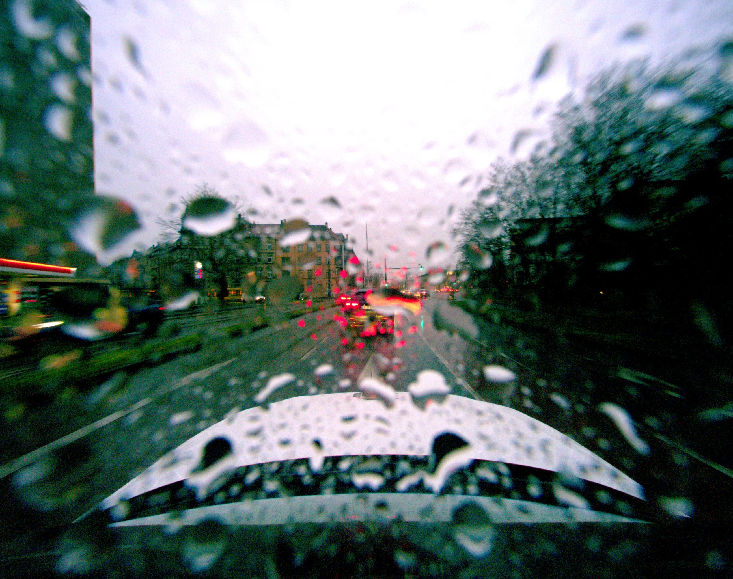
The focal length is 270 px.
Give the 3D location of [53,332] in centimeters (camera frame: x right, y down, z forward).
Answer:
(-957, 131, 823)

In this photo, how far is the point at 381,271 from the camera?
941 cm

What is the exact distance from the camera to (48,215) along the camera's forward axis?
1341 inches

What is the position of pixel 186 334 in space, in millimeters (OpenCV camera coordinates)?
(-5399, 1347, 8006)

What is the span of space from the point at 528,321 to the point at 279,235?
6809cm

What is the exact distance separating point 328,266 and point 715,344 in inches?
2724

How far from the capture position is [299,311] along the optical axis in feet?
60.0

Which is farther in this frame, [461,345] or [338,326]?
[338,326]

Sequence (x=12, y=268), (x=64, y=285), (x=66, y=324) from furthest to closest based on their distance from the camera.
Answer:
(x=64, y=285)
(x=12, y=268)
(x=66, y=324)

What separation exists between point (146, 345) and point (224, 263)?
3434cm

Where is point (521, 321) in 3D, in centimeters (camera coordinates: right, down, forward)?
(637, 141, 1170)

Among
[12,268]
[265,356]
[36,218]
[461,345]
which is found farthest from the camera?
[36,218]

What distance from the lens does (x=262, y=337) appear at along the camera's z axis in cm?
958

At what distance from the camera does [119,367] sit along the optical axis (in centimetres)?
534

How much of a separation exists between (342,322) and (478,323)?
6.98 m

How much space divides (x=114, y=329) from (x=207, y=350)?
5243mm

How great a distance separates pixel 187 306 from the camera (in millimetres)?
30188

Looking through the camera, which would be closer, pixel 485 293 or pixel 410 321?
pixel 410 321

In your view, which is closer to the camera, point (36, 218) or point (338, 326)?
point (338, 326)

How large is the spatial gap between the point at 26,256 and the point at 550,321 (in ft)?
168

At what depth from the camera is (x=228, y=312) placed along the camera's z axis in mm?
32668

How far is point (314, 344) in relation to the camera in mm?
8117

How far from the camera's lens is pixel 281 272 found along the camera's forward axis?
70.6 meters
